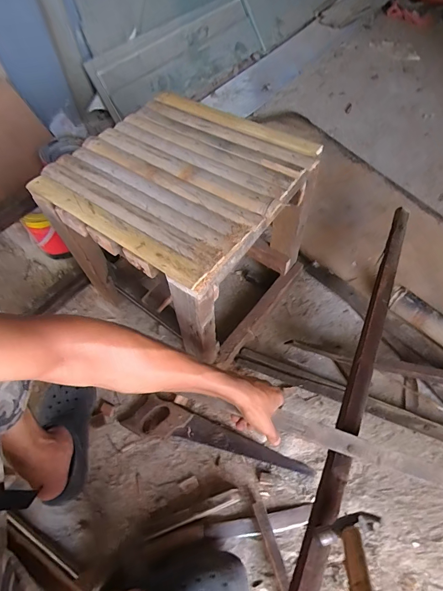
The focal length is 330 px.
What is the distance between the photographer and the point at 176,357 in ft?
1.356

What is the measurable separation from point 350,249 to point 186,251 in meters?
0.644

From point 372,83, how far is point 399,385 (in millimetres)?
1417

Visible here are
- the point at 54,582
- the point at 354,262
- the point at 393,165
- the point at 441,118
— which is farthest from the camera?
the point at 441,118

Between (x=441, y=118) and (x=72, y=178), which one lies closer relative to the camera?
(x=72, y=178)

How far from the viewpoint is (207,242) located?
49.2 centimetres

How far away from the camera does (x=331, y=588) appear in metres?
0.617

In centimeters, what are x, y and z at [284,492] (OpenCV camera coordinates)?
(13.3, 41.4, 69.6)

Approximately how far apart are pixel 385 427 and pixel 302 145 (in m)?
0.612

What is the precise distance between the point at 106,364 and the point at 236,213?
0.298 meters

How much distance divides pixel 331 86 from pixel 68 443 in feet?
5.491

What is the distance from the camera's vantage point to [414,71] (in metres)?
1.576

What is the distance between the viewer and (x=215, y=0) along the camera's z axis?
1.413m

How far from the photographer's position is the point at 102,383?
0.373 metres

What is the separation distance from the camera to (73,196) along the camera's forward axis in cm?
54.4

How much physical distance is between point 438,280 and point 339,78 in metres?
1.141

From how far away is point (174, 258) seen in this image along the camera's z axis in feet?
1.567

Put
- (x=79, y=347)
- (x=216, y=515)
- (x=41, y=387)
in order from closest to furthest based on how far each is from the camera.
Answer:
1. (x=79, y=347)
2. (x=216, y=515)
3. (x=41, y=387)

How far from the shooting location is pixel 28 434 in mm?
601

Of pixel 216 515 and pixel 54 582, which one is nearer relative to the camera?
pixel 54 582

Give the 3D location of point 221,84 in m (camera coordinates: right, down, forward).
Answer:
(-0.002, -0.930, 1.463)

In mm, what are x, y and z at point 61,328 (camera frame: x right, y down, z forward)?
(-162, 33, 335)
